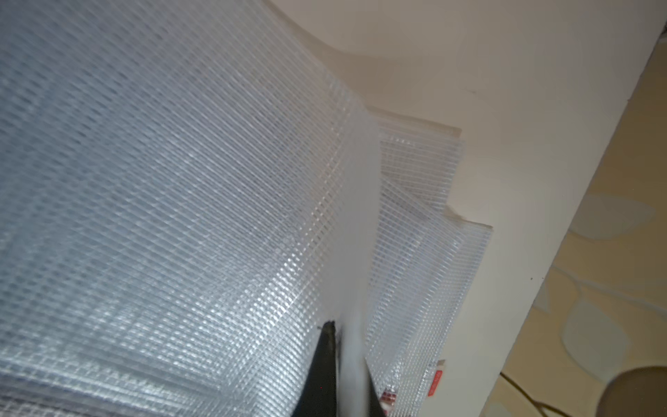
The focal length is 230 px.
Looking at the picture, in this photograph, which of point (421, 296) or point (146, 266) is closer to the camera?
point (146, 266)

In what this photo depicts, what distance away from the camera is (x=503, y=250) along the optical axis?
0.19 meters

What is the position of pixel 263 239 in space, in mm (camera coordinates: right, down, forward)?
(-30, 13, 99)

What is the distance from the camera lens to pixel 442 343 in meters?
0.19

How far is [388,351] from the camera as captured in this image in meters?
0.16

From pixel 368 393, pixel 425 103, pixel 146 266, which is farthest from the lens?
pixel 425 103

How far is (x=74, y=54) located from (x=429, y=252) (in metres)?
0.18

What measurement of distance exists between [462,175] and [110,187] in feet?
0.56

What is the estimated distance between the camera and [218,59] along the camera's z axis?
8.1 cm

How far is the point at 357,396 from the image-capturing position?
62 millimetres

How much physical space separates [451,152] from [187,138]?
0.14 metres

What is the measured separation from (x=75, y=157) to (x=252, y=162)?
0.170ft

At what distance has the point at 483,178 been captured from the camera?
0.16m

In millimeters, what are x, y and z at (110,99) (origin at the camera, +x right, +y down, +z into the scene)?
(-70, -31, 73)

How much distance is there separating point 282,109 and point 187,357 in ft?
0.34

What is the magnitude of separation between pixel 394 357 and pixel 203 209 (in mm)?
160

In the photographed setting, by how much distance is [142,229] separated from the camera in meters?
0.08

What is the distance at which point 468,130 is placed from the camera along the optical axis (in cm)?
14.1

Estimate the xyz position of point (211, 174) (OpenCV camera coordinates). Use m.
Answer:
(-0.045, -0.011, 0.086)

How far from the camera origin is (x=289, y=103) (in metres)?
0.09

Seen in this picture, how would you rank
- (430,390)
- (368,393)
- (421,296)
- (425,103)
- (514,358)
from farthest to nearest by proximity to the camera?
1. (514,358)
2. (430,390)
3. (421,296)
4. (425,103)
5. (368,393)

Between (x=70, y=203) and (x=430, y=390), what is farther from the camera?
(x=430, y=390)
